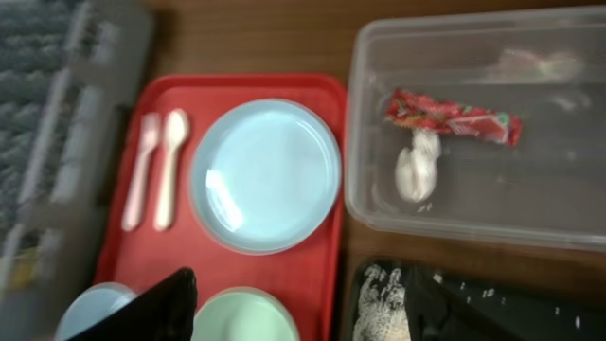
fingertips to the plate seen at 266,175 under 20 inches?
yes
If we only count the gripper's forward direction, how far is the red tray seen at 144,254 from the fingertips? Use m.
about 0.238 metres
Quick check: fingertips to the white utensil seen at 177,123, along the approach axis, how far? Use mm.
about 330 millimetres
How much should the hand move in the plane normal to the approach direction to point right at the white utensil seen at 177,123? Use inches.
6.6 inches left, then 1.7 inches down
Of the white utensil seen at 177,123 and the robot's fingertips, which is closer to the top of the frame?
the white utensil seen at 177,123
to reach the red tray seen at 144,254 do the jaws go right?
no
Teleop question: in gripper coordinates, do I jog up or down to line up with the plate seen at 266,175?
down
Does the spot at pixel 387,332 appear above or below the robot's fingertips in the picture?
below
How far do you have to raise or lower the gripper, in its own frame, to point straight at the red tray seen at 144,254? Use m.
0.191 metres down
